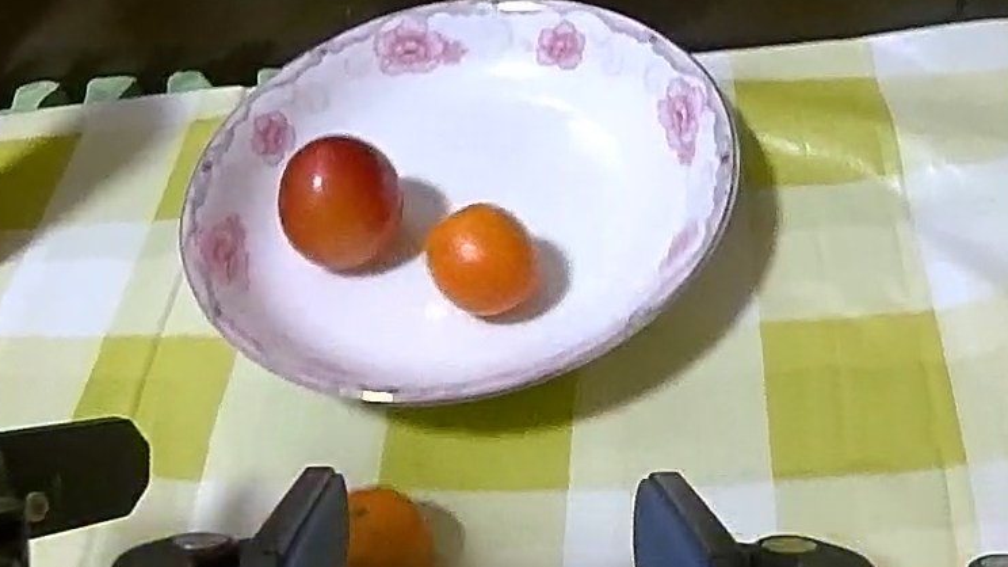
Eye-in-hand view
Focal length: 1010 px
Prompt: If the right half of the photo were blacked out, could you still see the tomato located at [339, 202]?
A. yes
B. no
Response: A

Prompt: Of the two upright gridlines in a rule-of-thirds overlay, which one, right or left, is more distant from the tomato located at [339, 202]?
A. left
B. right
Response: B

